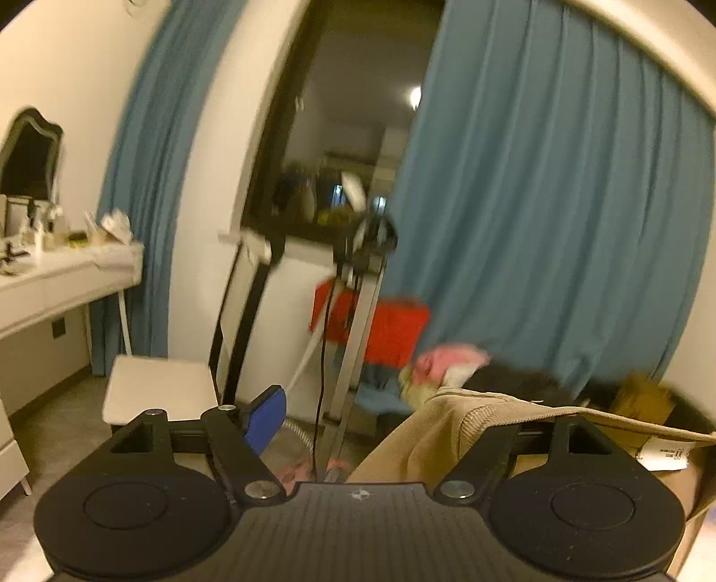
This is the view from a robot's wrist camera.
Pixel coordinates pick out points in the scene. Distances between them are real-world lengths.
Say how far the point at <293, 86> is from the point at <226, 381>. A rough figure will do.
132 cm.
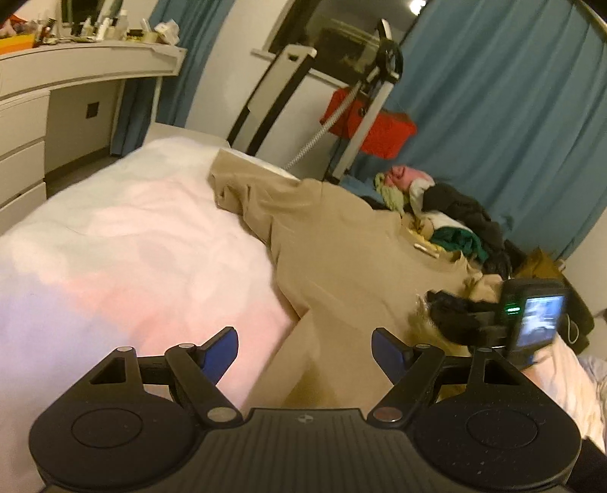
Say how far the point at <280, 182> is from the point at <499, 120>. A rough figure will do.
143 cm.
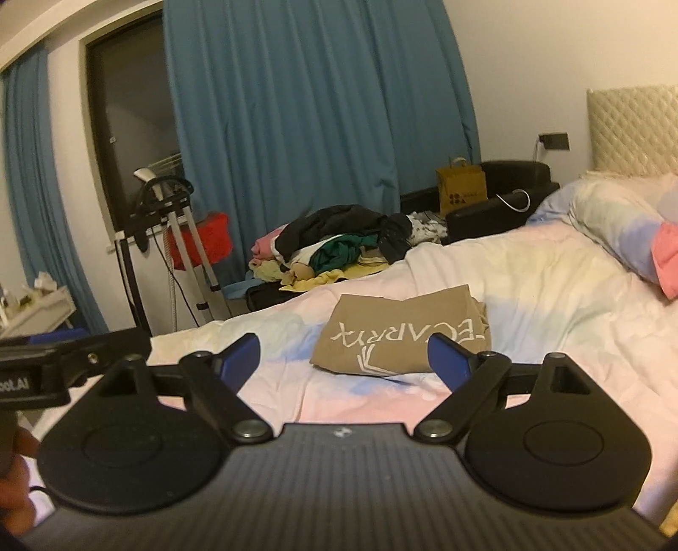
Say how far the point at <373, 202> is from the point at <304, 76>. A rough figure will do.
81 cm.
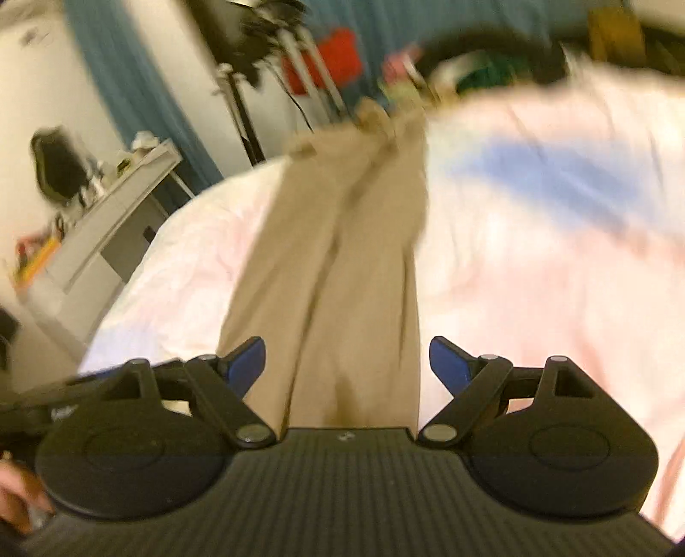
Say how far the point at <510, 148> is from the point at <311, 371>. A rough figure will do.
38 cm.
